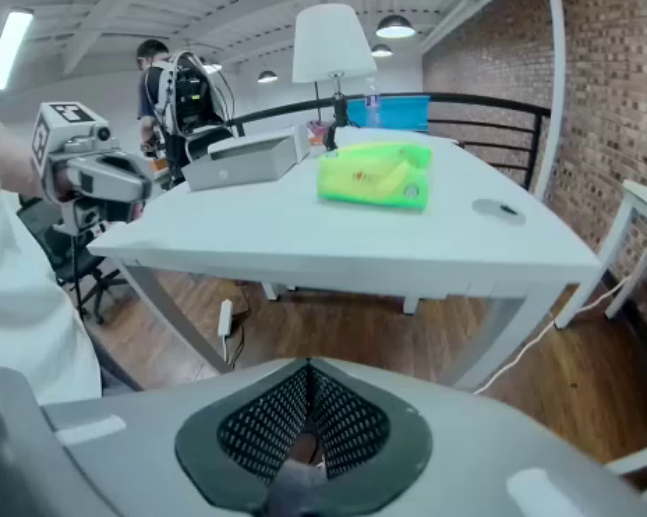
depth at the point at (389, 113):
79 centimetres.
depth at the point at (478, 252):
16 centimetres.
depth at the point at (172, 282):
140 centimetres.
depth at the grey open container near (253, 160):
36 centimetres.
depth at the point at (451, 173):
32 centimetres.
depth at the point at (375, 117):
74 centimetres.
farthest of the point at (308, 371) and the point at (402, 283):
The point at (402, 283).
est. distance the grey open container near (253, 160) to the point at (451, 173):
36 centimetres.
